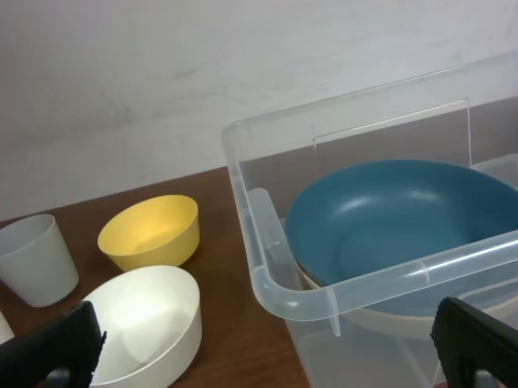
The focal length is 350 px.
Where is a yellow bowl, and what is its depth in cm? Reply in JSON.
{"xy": [151, 233], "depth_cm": 44.7}
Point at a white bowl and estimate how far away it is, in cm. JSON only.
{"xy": [146, 302], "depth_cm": 33.9}
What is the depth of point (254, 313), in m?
0.32
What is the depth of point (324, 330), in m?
0.18
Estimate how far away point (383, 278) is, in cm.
16.0
